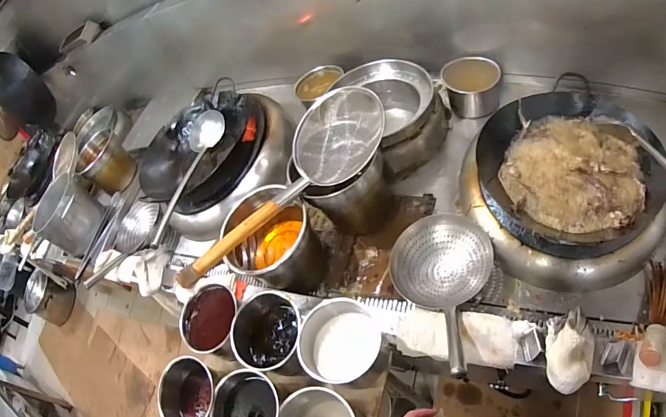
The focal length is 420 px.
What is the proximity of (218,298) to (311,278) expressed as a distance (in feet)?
0.757

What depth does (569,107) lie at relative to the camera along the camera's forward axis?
0.862 metres

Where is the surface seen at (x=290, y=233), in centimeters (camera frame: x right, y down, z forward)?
(-10.7, 6.1, 105.6)

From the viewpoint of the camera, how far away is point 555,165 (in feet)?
2.702

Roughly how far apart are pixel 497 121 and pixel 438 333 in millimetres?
480

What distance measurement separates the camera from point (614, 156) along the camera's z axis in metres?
0.777

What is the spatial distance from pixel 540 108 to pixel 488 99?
0.238 meters

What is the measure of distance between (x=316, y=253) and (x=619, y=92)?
98.0 centimetres

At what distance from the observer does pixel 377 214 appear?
1.052 metres

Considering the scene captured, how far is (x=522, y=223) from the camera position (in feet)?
2.656

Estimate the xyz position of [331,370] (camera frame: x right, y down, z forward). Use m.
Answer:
(-0.013, 0.328, 0.827)

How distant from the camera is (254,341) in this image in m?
0.916

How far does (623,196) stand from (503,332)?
0.388 m

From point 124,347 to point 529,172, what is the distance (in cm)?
209.1

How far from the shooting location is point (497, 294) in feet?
2.883

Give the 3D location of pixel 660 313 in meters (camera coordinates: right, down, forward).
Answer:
(0.638, 0.196, 0.631)

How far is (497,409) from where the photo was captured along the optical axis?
126.0 cm

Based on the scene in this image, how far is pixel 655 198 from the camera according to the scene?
71.2cm
